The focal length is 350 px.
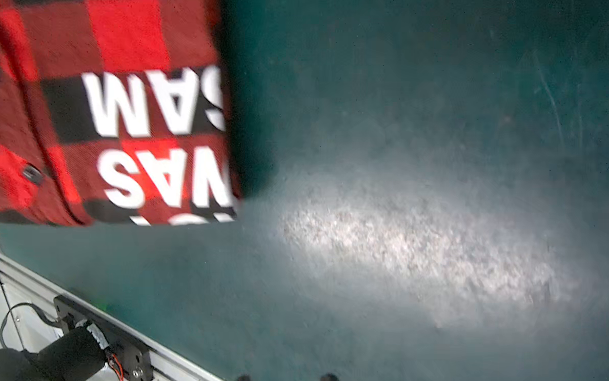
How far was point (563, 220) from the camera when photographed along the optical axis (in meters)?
0.174

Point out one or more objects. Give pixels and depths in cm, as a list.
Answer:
- shirt [75,60]: 19.7 cm

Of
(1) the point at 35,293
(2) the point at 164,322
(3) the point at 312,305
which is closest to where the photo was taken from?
(3) the point at 312,305

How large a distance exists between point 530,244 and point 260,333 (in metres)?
0.211

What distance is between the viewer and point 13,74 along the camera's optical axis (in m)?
0.198

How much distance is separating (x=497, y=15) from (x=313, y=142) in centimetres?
10.8

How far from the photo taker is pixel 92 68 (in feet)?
0.650

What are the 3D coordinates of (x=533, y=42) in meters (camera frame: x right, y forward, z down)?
(0.098, 0.160, -0.060)

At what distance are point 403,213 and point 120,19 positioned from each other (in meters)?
0.193

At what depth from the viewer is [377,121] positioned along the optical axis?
19.9cm

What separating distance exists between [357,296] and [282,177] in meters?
0.092

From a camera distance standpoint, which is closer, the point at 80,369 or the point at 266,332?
the point at 266,332

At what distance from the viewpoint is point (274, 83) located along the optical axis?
22.1 centimetres

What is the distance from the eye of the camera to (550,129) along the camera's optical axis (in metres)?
0.166

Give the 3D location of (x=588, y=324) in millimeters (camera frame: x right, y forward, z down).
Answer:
(139, 181, 63)

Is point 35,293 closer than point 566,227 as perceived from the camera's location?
No

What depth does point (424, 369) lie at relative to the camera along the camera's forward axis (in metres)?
0.231

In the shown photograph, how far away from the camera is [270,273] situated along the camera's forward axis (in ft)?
0.886
